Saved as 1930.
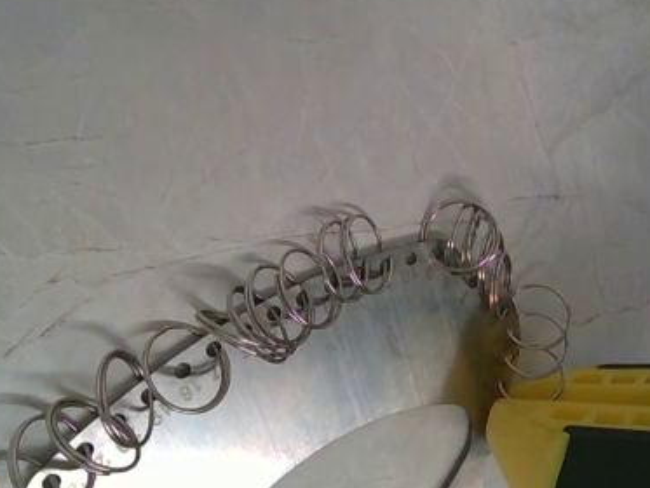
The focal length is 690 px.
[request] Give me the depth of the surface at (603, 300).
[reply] About 10.6 in.
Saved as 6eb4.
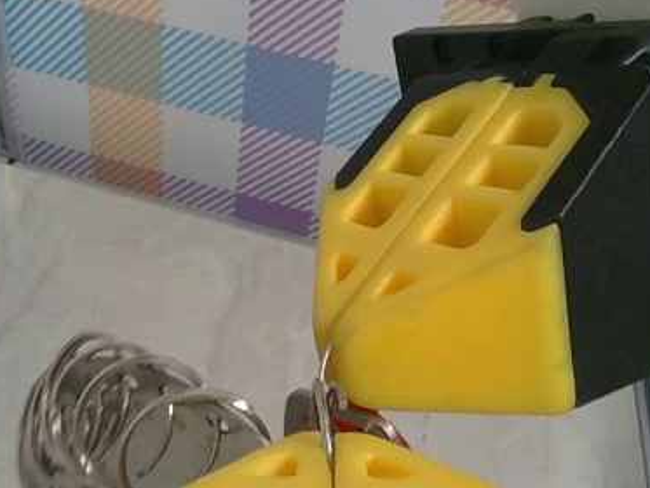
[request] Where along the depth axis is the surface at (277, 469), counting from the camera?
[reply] Somewhere near 3.2 in.
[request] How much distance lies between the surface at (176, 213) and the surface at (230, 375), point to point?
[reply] Close to 8.4 in.
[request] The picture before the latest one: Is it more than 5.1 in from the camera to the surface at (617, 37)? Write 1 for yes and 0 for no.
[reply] 1
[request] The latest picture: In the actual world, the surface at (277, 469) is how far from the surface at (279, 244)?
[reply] approx 23.7 in
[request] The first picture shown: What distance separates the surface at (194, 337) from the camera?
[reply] 7.0 in, roughly.
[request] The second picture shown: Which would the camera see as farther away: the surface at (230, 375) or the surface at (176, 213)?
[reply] The surface at (176, 213), it's more distant.
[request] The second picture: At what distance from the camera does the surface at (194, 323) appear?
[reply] 23.2 in from the camera.
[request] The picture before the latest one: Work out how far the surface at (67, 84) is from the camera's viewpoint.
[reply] It's 6.0 in away.
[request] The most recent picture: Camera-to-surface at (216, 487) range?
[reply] I'd say 3.0 in.
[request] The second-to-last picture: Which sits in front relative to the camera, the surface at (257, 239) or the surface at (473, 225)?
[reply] The surface at (257, 239) is closest.
